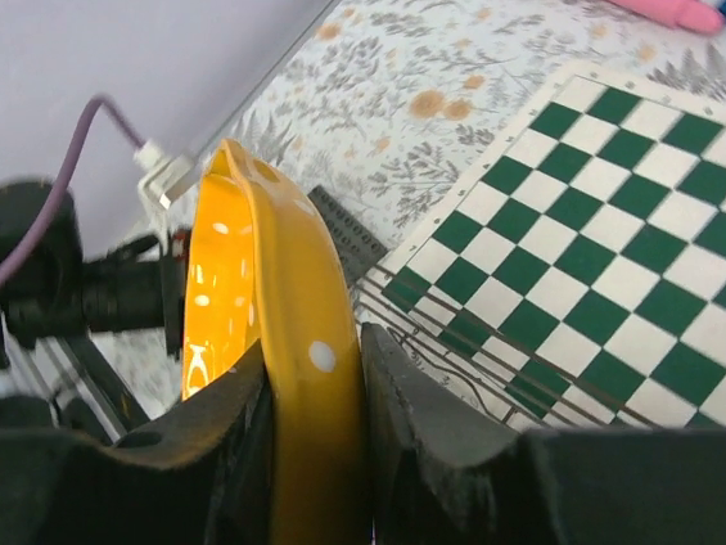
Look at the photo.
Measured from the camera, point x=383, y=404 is 4 in away.
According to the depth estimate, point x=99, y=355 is 26 in from the camera.
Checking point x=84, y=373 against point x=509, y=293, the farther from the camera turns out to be point x=84, y=373.
